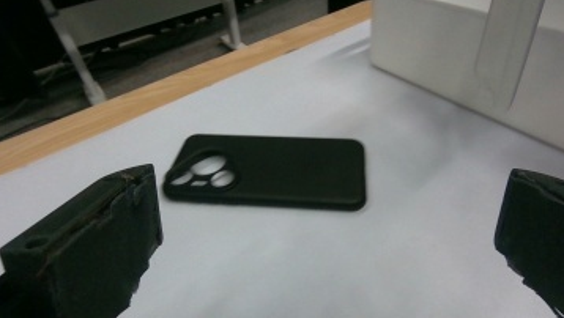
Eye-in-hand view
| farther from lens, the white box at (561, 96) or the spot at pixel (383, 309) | the white box at (561, 96) |
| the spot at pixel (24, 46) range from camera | 1.541 m |
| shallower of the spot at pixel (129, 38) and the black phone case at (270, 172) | the black phone case at (270, 172) |
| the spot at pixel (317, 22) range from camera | 0.575 m |
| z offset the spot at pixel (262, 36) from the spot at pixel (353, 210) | 1.722 m |
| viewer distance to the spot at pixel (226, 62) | 0.495 m |
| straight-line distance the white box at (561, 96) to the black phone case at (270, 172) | 0.238 m |
